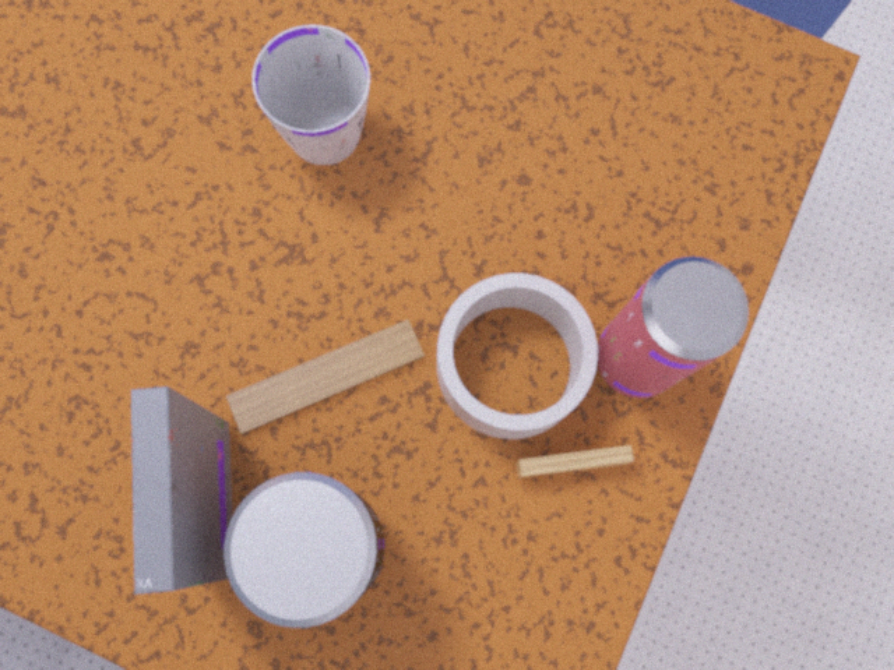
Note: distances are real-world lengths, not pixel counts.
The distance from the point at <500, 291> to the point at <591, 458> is 11.3 centimeters.
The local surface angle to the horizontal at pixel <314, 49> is 83°.
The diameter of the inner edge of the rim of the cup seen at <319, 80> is 6.6 centimeters.
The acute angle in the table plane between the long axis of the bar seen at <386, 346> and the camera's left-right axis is 24°.
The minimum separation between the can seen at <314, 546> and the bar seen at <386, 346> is 4.5 centimeters.
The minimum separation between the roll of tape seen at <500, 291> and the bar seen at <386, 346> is 0.8 centimeters.
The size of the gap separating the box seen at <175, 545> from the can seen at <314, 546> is 1.6 centimeters.
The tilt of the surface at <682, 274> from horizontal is 0°.
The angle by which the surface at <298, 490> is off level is 0°.
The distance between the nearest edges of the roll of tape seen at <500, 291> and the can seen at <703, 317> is 0.8 centimeters.
